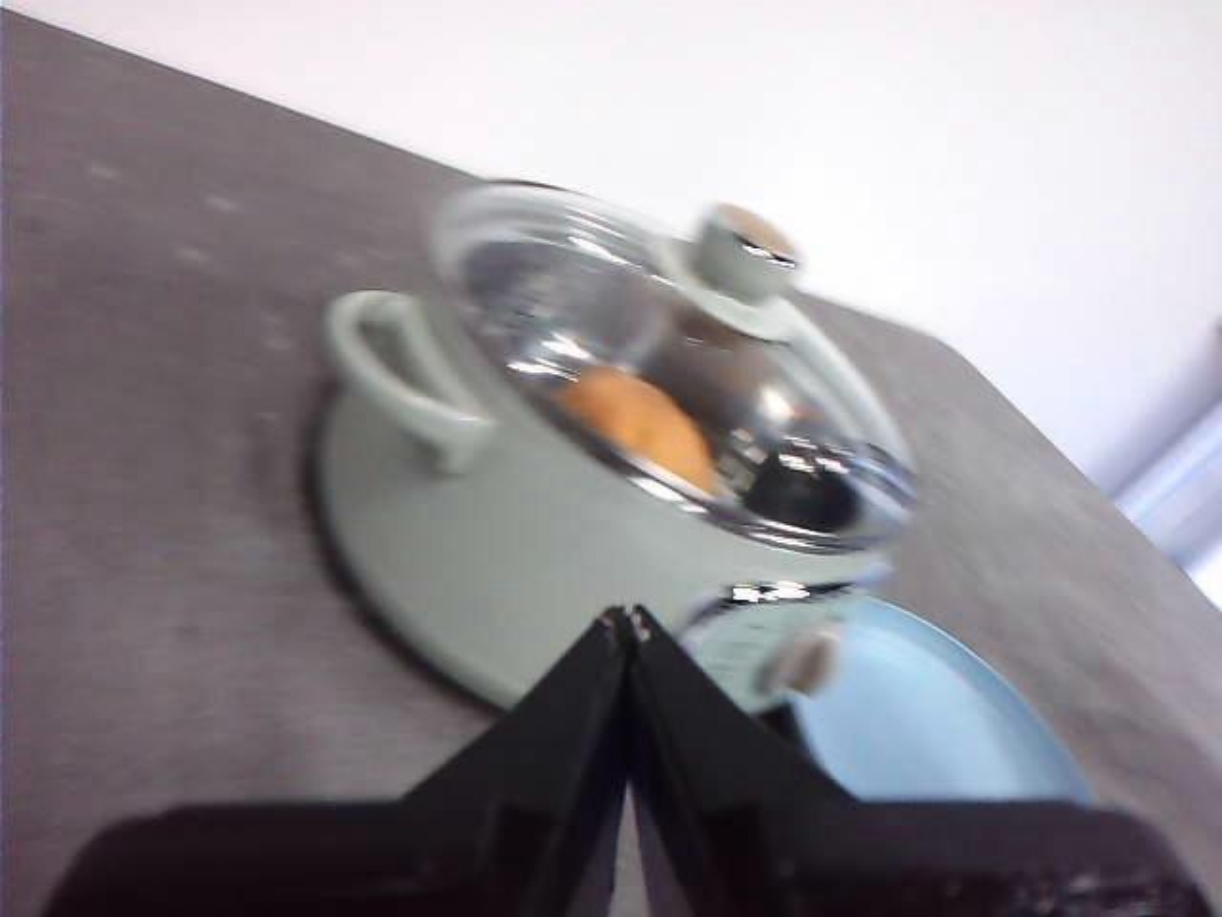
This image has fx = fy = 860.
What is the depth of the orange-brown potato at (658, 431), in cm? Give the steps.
Real span: about 7.5 cm
Edges: (578, 378), (715, 469)
Span in pixels = sqrt((715 - 578)^2 + (469 - 378)^2) = 164 px
Distance from the camera = focal length * real span / span in pixels = 860 * 7.5 / 164 = 39.3 cm
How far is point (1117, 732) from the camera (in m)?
0.591
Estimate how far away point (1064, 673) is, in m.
0.619
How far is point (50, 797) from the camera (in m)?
0.254
